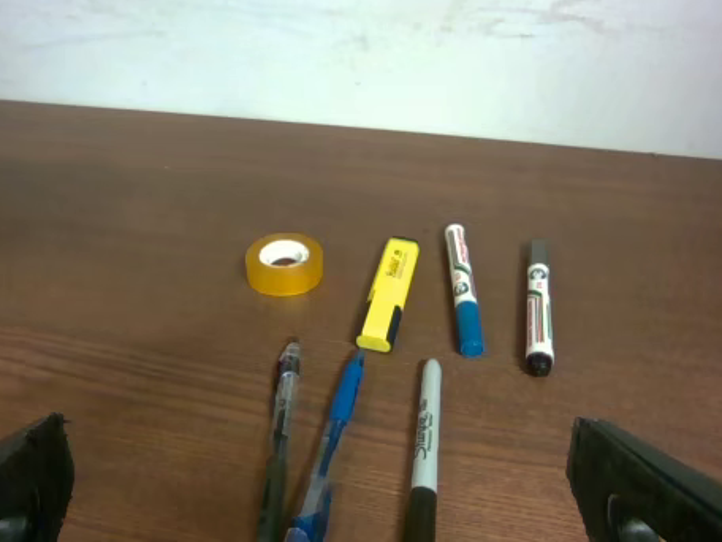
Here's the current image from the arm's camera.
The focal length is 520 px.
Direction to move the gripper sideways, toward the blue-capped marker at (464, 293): right.
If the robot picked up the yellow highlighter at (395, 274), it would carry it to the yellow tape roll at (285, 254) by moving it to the left in the frame.
